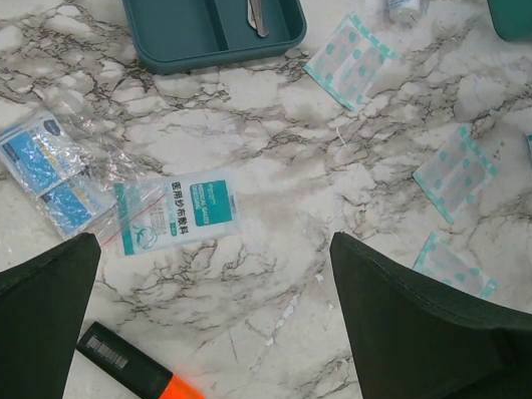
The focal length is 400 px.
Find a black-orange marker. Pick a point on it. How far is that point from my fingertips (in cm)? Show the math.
Where the fingertips would meet: pixel (214, 242), depth ≈ 14.9 cm
Black-orange marker: pixel (139, 372), depth ≈ 29.3 cm
Forward = object depth − fingertip depth = 29.3 − 14.9 = 14.4 cm
Right of the fingertips ≈ -6.3 cm
Down from the fingertips ≈ 11.6 cm
Distance = √(forward² + right² + down²) = √(14.4² + (-6.3)² + 11.6²) = 19.5 cm
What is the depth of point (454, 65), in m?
0.430
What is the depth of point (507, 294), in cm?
40.4
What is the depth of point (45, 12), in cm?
32.9
